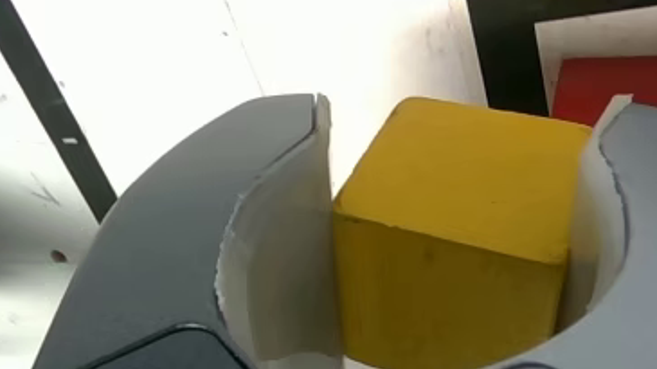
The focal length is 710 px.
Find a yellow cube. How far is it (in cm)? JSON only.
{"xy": [463, 236], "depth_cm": 10.9}
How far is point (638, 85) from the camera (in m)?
0.19
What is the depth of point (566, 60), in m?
0.21
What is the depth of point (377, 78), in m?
0.23
